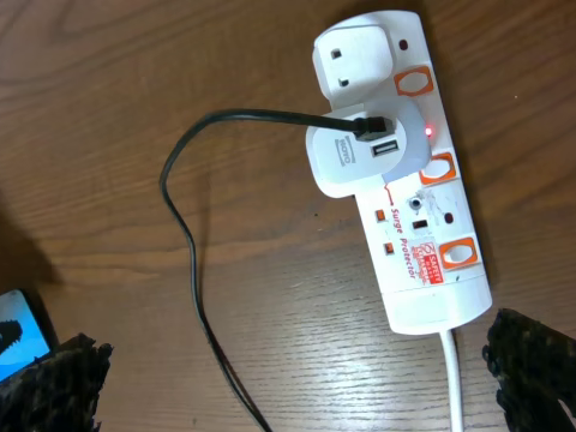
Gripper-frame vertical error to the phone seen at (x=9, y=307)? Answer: down: 7.5 in
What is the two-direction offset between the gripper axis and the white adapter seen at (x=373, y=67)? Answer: right: 2.2 in and up: 2.1 in
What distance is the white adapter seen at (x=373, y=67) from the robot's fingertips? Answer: 7.8 in
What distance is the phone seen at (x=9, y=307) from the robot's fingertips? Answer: 17.1 in
